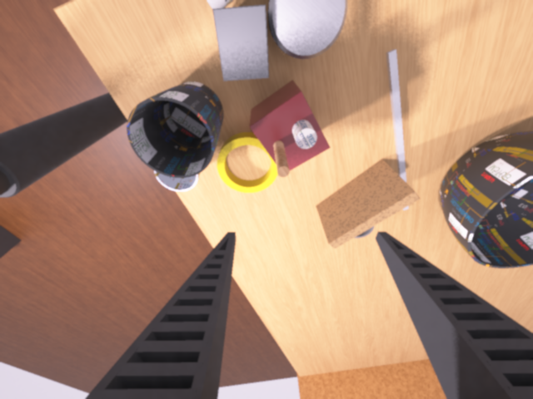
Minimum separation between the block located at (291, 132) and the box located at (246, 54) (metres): 0.03 m
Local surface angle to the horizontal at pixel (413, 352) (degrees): 0 degrees
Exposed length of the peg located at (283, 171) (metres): 0.07 m
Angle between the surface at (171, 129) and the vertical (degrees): 3 degrees
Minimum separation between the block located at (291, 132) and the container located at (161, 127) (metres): 0.04 m
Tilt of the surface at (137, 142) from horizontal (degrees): 89 degrees
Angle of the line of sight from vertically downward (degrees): 36 degrees
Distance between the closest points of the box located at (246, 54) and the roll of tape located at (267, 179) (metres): 0.09 m
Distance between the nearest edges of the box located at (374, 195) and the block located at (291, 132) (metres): 0.12 m
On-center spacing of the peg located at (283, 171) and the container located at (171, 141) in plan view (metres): 0.12 m
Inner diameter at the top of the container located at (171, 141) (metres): 0.08 m
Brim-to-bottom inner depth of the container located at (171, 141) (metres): 0.11 m
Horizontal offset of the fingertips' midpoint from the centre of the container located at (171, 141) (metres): 0.12 m
